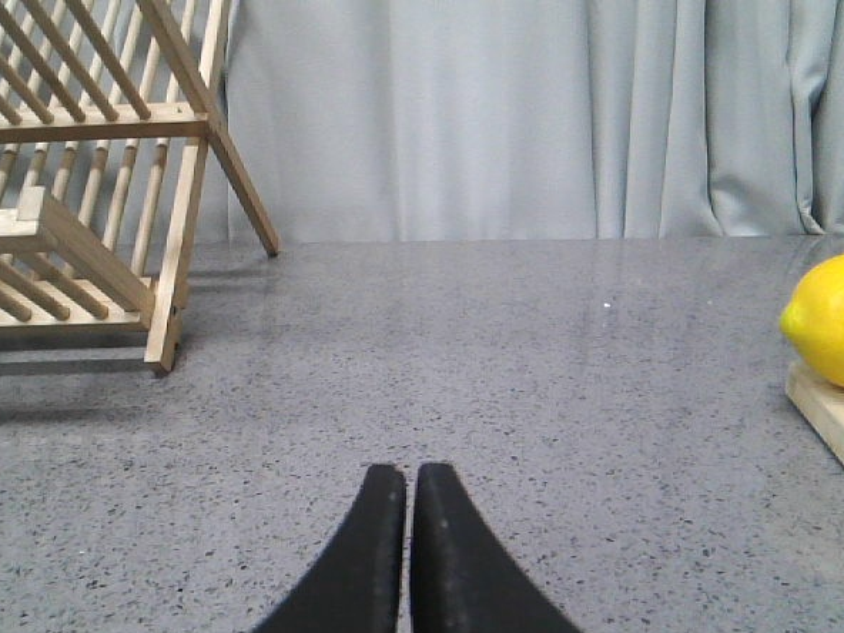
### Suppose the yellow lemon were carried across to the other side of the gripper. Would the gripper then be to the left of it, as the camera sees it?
No.

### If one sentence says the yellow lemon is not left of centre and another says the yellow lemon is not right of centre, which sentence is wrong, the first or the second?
The second.

